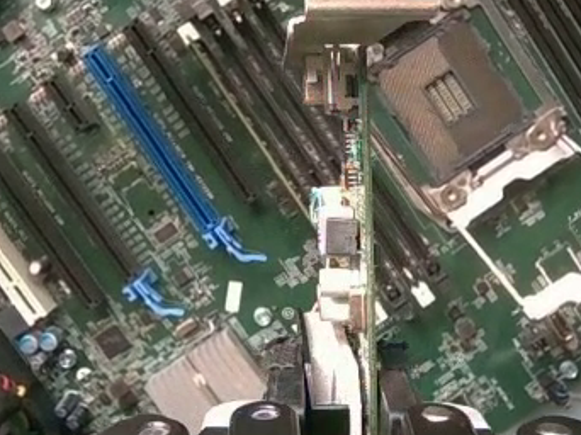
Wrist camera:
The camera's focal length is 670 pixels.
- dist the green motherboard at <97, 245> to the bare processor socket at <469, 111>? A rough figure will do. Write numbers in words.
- Seventeen centimetres
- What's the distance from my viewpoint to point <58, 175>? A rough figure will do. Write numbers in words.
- Twenty-eight centimetres
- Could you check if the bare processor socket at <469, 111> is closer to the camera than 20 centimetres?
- No
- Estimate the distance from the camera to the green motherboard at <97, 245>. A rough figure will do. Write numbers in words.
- Twenty-nine centimetres
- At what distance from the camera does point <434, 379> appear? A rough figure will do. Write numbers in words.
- Thirty-one centimetres
